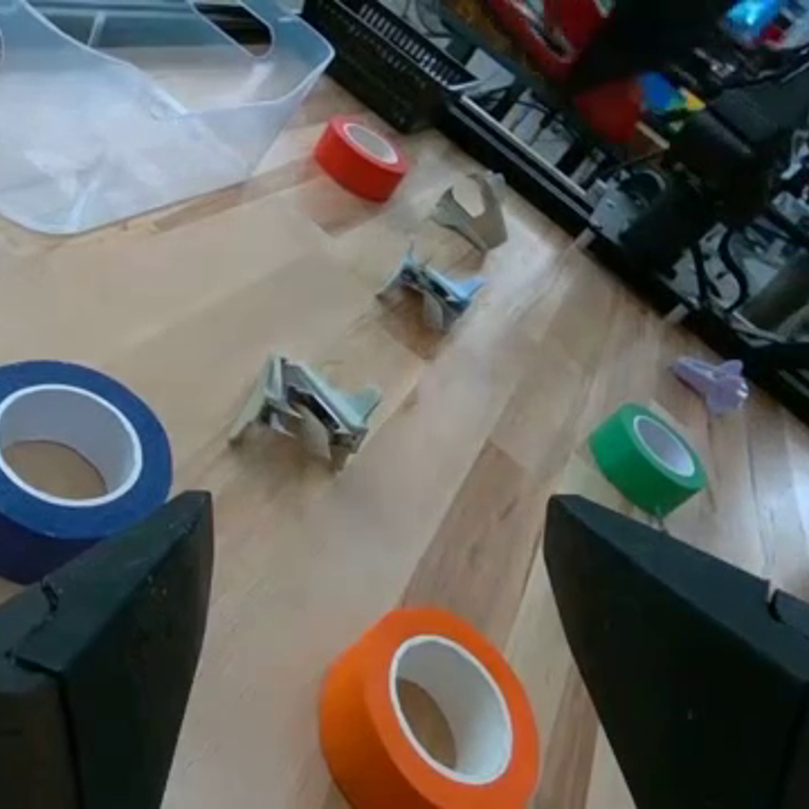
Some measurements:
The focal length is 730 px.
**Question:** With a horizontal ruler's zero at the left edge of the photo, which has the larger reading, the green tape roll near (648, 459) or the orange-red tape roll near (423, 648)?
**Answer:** the green tape roll

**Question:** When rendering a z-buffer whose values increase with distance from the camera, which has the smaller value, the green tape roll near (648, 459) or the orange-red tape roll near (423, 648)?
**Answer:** the orange-red tape roll

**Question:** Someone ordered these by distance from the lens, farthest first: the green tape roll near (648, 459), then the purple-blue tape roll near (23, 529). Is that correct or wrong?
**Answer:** correct

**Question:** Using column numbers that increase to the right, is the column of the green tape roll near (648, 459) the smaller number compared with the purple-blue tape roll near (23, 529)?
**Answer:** no

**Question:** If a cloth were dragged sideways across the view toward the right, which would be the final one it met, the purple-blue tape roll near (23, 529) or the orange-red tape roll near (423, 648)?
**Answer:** the orange-red tape roll

